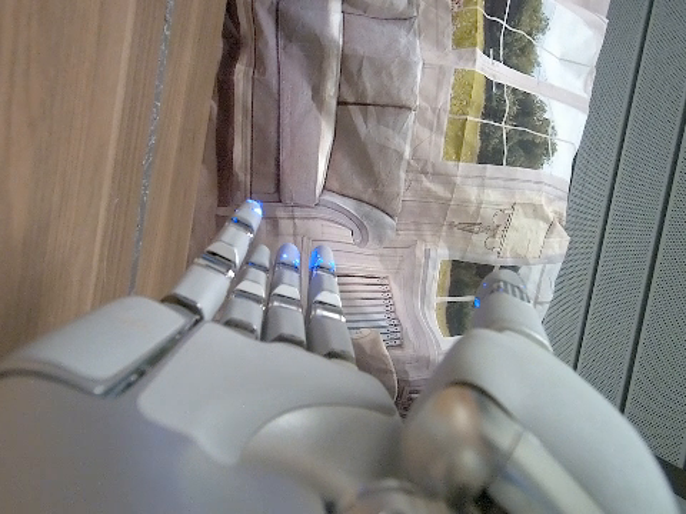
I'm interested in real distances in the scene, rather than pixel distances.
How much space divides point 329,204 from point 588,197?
1387 mm

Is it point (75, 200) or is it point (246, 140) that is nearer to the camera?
point (75, 200)

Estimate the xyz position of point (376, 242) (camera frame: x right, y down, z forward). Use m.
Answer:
(0.066, -0.027, 0.665)

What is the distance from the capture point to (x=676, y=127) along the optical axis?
1293 millimetres

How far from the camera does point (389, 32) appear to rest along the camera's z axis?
62.6 centimetres

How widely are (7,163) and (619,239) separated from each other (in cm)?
174.1

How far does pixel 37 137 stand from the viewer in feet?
0.544

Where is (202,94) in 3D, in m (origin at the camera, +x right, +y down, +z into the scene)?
(-0.224, -0.236, 0.498)

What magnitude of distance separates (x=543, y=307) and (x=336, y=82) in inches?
25.64

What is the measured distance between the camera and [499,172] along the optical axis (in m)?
0.649

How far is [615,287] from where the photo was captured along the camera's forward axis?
4.383 ft

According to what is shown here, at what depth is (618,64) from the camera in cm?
147.6

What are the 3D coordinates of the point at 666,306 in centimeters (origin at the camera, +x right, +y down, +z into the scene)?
(111.9, 16.1, 119.7)

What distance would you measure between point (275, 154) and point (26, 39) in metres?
0.416

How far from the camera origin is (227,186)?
0.566 m

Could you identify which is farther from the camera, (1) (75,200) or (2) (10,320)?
(1) (75,200)

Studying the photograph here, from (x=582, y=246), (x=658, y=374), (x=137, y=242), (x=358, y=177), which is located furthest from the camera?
(x=582, y=246)

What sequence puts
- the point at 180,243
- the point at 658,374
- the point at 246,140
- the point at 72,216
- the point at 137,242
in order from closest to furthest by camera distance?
the point at 72,216 < the point at 137,242 < the point at 180,243 < the point at 246,140 < the point at 658,374

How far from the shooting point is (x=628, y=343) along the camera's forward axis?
1.263 meters

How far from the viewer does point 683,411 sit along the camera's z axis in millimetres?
1099

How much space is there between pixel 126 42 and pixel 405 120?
1.551 feet

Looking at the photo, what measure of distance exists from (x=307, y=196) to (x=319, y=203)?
2.8 centimetres
